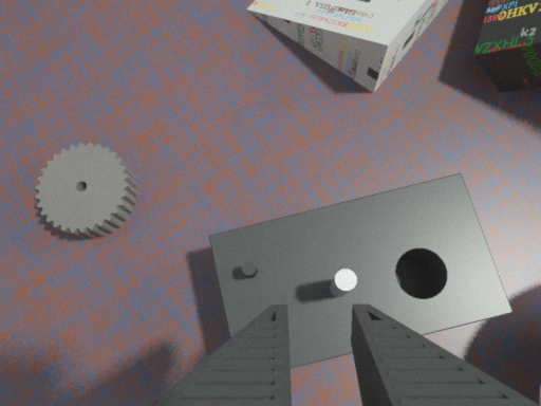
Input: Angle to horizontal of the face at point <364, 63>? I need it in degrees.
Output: ~90°
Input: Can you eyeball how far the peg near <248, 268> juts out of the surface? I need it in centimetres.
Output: ~1.0 cm
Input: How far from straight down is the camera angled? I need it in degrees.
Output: ~16°
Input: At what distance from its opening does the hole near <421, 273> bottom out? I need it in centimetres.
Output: ~3.1 cm
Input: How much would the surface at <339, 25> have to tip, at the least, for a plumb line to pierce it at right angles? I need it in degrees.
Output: ~27°
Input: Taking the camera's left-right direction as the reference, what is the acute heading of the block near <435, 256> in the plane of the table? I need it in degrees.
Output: ~14°
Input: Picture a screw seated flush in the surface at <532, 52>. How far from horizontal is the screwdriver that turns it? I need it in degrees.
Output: ~0°
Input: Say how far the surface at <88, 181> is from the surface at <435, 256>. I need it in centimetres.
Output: ~16.7 cm
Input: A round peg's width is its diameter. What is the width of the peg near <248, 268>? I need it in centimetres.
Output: ~0.6 cm
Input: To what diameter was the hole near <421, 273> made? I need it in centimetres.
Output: ~2.1 cm
